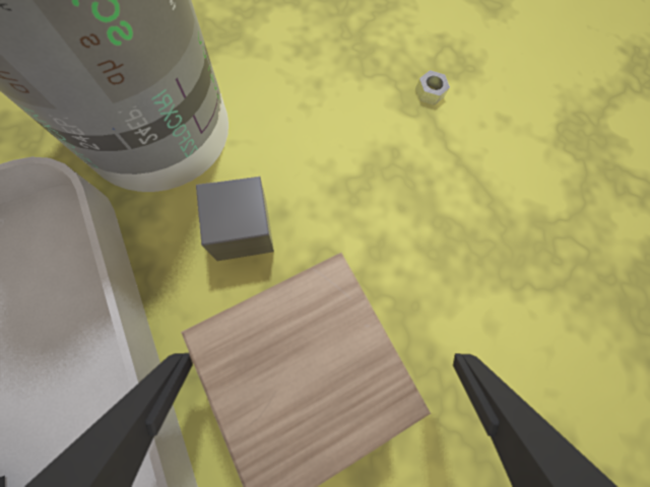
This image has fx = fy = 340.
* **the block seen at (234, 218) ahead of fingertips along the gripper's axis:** 3.4 cm
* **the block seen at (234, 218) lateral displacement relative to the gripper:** left: 3.0 cm
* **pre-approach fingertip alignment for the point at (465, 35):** right: 7.5 cm; up: 10.1 cm
